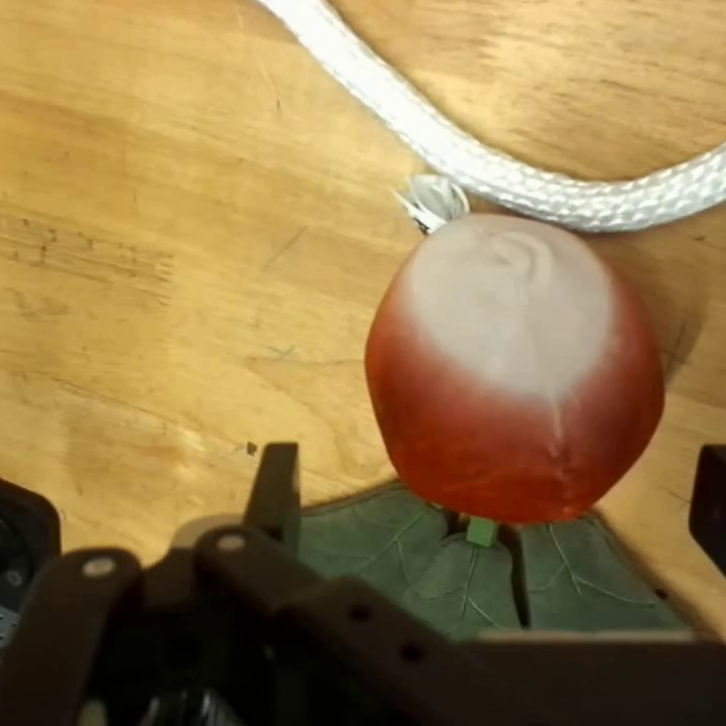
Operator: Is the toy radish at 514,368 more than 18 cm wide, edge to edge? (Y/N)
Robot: N
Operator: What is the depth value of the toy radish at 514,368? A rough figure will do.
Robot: 17 cm
